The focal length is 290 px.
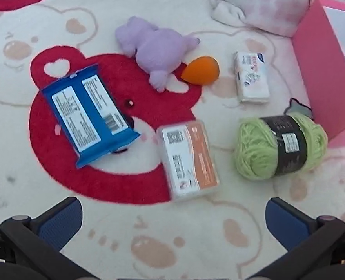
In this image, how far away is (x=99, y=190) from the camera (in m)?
0.334

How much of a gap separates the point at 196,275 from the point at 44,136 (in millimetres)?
251

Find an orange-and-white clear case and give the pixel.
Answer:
[187, 161]

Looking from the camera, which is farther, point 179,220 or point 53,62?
point 53,62

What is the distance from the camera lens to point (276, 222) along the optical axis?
124 millimetres

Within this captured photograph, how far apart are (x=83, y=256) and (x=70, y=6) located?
1.245 feet

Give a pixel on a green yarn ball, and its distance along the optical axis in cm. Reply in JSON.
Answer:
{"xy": [281, 147], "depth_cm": 31.4}

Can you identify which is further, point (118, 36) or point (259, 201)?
point (118, 36)

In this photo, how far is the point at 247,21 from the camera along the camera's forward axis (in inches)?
17.55

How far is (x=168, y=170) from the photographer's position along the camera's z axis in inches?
13.21

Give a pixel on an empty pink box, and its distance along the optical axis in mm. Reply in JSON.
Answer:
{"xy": [342, 106], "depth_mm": 337}

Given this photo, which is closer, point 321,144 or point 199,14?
point 321,144

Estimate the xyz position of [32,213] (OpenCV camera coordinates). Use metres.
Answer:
(-0.163, 0.087, 0.310)

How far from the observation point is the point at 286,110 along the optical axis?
413 mm

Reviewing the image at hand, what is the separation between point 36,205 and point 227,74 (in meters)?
0.318

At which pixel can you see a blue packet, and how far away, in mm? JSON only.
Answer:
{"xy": [90, 116], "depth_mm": 350}

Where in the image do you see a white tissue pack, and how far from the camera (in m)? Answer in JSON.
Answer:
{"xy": [251, 76], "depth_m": 0.408}

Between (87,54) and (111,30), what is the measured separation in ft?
0.181

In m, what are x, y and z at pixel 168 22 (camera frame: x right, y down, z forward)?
(-0.007, -0.186, 0.441)

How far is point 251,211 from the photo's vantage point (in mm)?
348

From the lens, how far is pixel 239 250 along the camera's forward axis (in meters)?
0.325

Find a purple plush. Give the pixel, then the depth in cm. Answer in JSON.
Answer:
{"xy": [155, 49], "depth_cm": 38.1}

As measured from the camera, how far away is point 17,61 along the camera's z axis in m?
0.386
